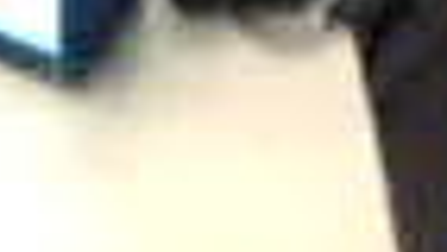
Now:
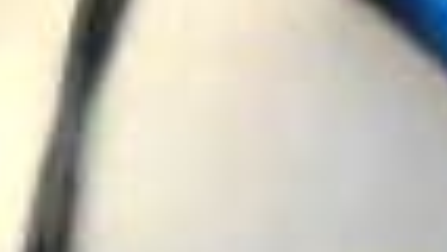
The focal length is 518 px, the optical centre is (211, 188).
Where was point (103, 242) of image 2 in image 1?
out of view
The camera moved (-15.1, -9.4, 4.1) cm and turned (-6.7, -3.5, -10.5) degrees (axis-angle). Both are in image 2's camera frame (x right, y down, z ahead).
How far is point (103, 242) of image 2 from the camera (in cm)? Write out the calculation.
Same point in image 1: out of view, so can't triangulate
Estimated depth ≈ 10.4 cm
